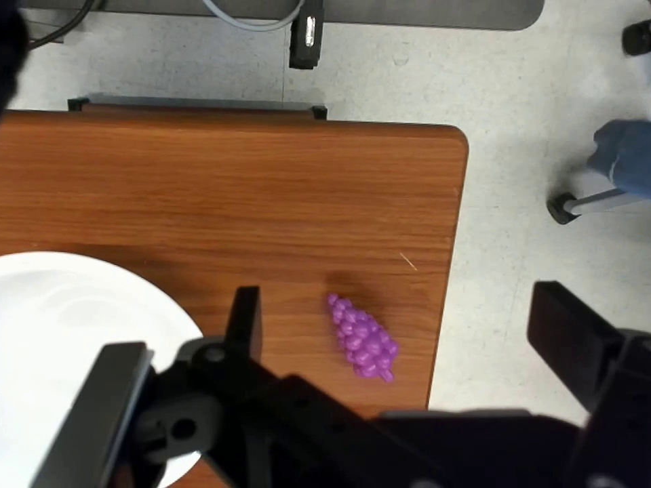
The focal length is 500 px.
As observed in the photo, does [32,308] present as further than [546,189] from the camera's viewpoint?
No

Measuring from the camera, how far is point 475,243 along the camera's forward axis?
1.282m

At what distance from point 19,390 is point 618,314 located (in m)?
1.438

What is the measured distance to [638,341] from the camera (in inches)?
4.74

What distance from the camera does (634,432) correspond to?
0.083 meters

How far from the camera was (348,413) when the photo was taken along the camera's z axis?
8.8cm

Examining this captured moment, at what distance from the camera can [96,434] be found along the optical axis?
0.088 m

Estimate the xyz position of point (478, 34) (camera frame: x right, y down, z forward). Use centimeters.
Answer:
(32.9, -45.2, 108.5)

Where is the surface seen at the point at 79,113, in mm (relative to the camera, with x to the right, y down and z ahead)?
(-175, -93, 350)

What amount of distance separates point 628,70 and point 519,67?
0.246 metres

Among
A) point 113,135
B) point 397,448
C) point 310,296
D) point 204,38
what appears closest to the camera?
point 397,448

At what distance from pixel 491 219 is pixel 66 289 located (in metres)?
1.079

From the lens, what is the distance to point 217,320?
1.353ft

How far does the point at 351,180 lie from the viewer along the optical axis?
376 mm

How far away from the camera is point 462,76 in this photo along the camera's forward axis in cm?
111.9

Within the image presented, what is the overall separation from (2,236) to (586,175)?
48.44 inches

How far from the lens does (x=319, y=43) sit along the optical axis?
345 mm

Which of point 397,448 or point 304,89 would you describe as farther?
point 304,89

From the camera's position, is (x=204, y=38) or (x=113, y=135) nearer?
(x=113, y=135)

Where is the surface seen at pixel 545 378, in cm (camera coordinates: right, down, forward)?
(63.3, 38.8, 144.7)

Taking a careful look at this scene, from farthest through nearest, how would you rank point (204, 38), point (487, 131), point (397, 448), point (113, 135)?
1. point (487, 131)
2. point (204, 38)
3. point (113, 135)
4. point (397, 448)

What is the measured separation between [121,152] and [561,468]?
0.344 m

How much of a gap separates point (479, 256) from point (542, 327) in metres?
1.188
